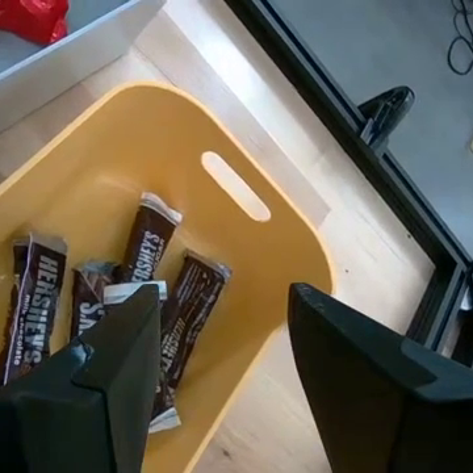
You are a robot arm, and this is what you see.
Moving forward 290 mm, would the gripper's fingertips stop short of the dark brown candy bar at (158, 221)?
1) No 2) Yes
=> 1
Horizontally in the frame, is the dark brown candy bar to the right or left of the hand?
1) left 2) right
=> 1
